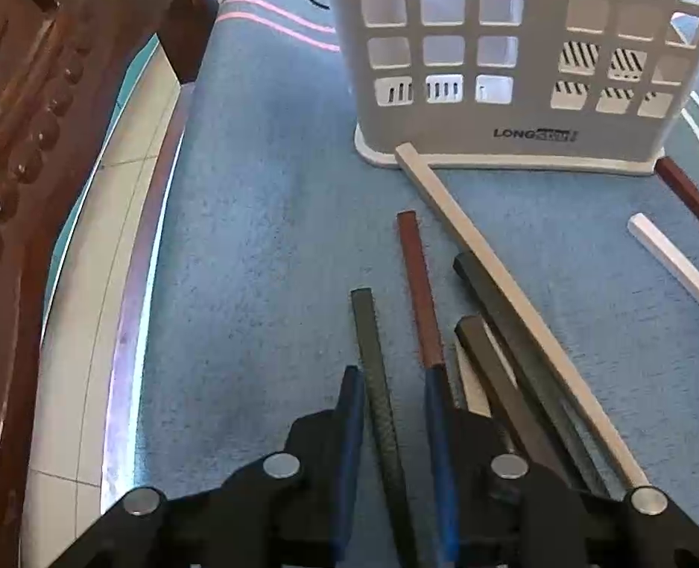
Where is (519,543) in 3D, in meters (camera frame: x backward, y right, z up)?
(-0.060, 0.025, -0.041)

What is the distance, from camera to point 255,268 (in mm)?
154

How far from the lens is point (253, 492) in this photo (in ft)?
0.25

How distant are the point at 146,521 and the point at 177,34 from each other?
23.7cm

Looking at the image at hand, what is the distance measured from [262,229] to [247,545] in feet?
0.38

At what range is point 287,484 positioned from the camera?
0.257ft

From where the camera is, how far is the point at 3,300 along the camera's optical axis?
8.7cm

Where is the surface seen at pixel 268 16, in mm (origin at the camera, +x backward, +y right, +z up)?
(-201, -44, 134)

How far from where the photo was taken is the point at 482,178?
0.16 meters

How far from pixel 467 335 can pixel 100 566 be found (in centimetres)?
11.5

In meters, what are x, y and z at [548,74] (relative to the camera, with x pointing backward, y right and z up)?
(-0.127, 0.063, 0.068)

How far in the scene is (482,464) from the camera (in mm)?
80

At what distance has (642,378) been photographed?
0.12 m

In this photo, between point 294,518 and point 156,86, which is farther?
point 156,86

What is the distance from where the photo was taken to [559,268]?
142mm

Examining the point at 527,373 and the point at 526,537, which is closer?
the point at 526,537

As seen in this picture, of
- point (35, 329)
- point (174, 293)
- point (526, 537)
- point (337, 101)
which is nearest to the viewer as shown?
point (526, 537)

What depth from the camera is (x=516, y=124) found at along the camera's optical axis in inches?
5.82

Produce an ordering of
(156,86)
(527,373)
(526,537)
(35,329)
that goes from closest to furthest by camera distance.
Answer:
1. (526,537)
2. (35,329)
3. (527,373)
4. (156,86)

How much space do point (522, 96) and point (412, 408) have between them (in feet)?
0.35

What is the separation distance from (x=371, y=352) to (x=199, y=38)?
20.0cm

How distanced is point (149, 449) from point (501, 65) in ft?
0.54

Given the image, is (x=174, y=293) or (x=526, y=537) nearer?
(x=526, y=537)
